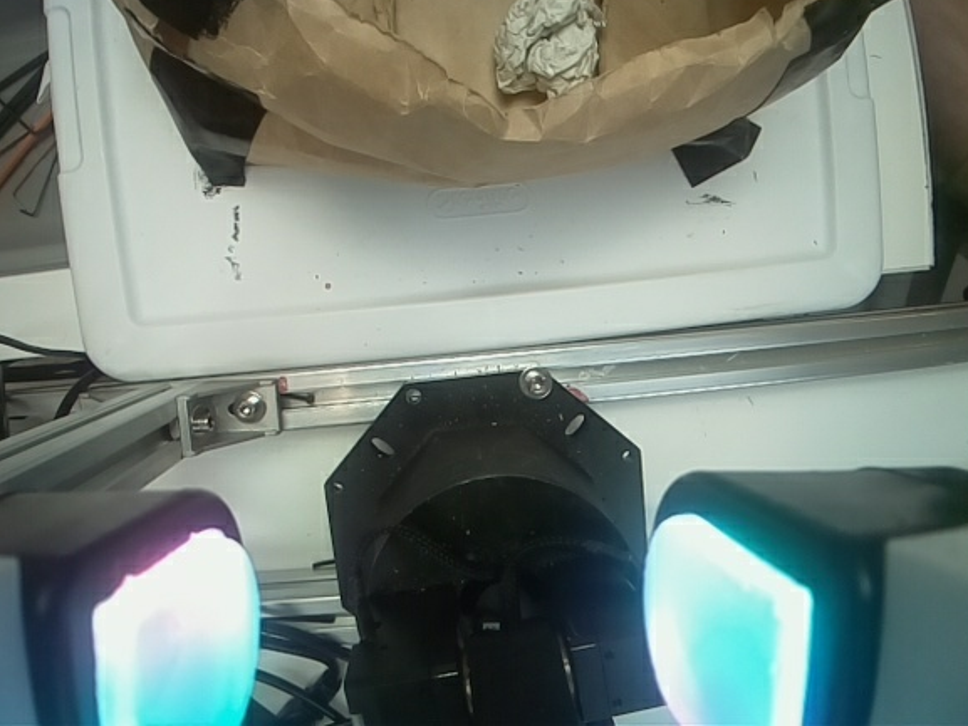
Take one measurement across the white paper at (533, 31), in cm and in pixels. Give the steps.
Actual size ≈ 4.6 cm
Endpoints: (497, 31), (598, 31)
Size in pixels = 598 − 497 = 101 px
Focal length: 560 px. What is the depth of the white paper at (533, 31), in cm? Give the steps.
Depth = focal length × actual size ÷ size in pixels = 560 × 4.6 ÷ 101 = 25.5 cm
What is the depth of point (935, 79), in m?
0.275
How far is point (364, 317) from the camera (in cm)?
28.9
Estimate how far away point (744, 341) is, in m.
0.286
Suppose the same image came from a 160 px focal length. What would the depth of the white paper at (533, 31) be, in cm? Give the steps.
Depth = focal length × actual size ÷ size in pixels = 160 × 4.6 ÷ 101 = 7.3 cm
